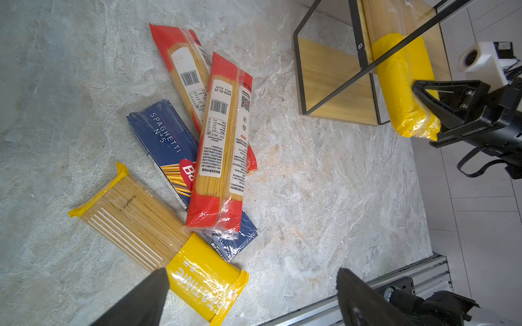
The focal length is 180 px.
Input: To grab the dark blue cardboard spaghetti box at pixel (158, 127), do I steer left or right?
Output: left
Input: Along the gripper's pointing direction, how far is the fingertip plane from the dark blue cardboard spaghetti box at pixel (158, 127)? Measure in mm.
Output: 220 mm
